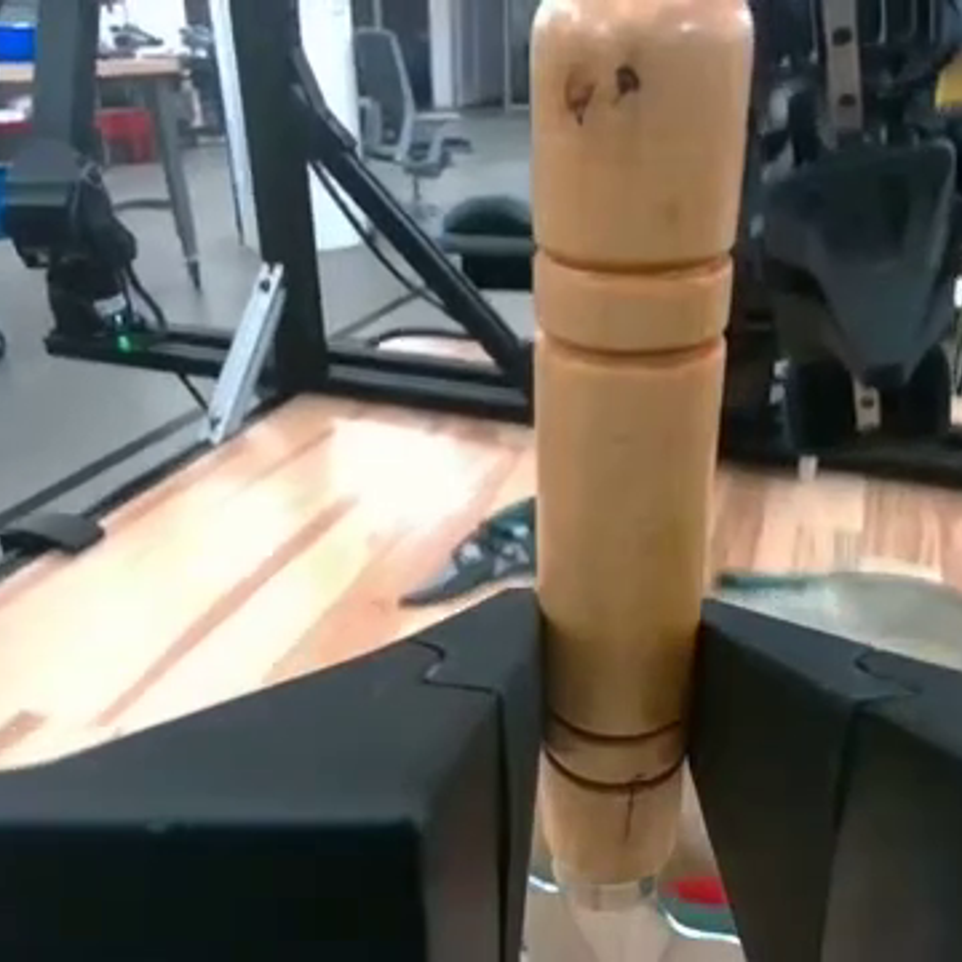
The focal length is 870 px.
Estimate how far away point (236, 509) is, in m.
0.56
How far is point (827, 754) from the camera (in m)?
0.07
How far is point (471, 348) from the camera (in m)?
0.80
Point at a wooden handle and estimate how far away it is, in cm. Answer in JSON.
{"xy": [639, 62], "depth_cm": 6.6}
